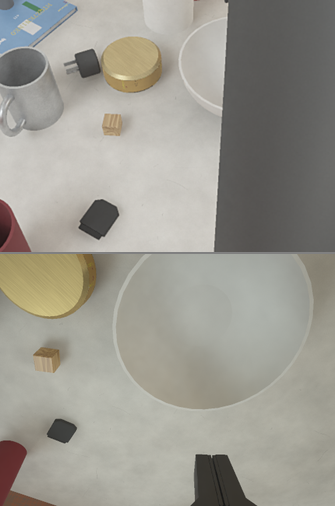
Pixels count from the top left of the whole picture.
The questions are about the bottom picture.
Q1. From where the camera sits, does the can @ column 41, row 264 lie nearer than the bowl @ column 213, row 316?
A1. yes

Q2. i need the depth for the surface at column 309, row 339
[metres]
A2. approximately 0.266 metres

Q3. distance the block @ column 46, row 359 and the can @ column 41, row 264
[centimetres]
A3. approximately 10.4 centimetres

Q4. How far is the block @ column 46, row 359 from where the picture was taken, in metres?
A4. approximately 0.245 metres

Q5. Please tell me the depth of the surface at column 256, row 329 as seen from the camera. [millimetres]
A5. approximately 239 millimetres

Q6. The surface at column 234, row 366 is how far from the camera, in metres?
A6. approximately 0.257 metres

